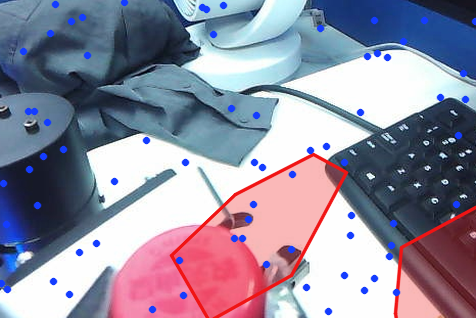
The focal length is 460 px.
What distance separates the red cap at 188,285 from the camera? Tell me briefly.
About 85 mm from the camera.

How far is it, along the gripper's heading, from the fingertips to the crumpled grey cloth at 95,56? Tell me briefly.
The crumpled grey cloth at 95,56 is 387 mm ahead.

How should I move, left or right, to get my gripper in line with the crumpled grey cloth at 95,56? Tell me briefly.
Left for the crumpled grey cloth at 95,56.

